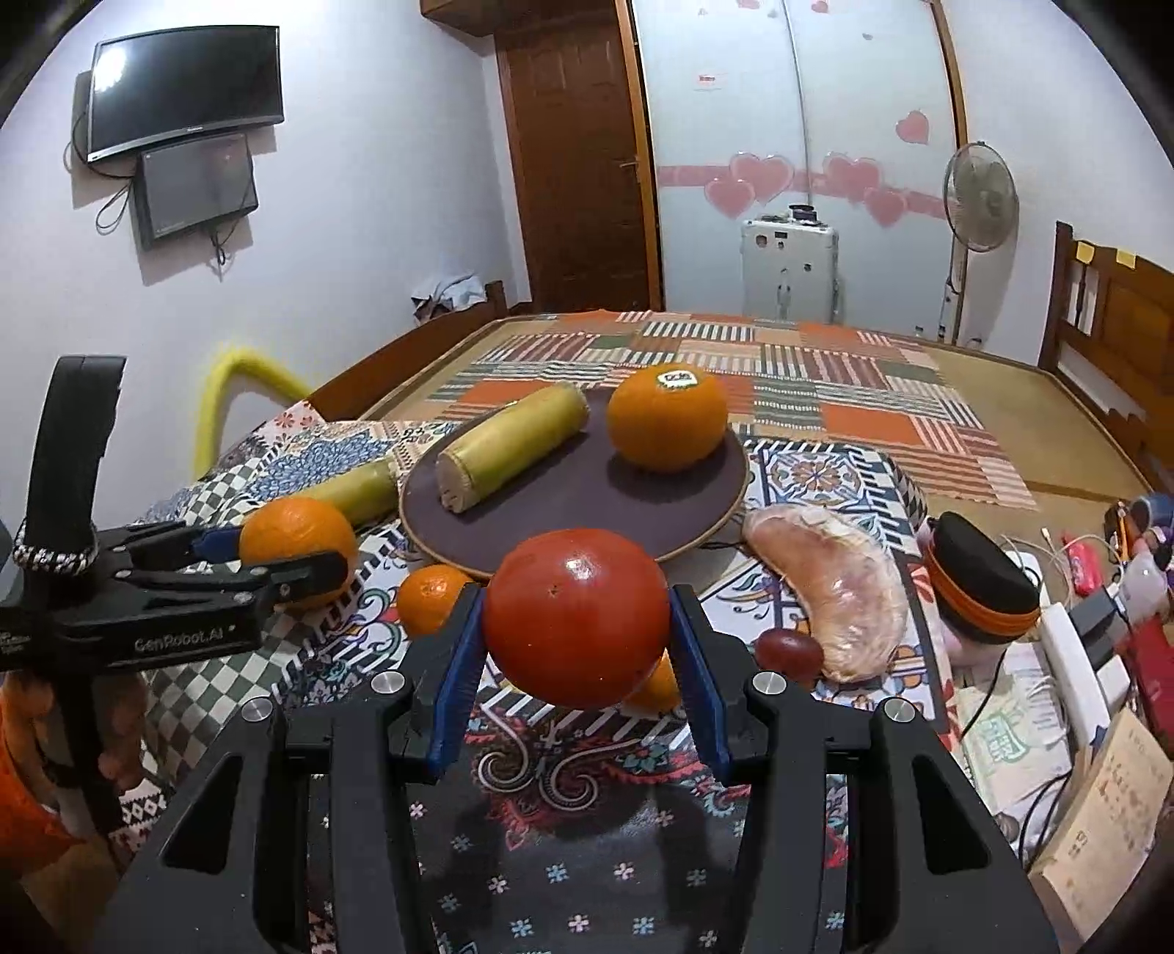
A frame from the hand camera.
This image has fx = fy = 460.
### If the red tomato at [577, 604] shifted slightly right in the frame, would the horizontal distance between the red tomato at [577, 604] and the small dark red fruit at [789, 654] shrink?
Yes.

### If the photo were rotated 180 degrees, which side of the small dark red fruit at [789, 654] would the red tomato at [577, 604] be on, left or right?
Right.

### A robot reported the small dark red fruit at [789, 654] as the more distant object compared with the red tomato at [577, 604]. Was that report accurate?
Yes.

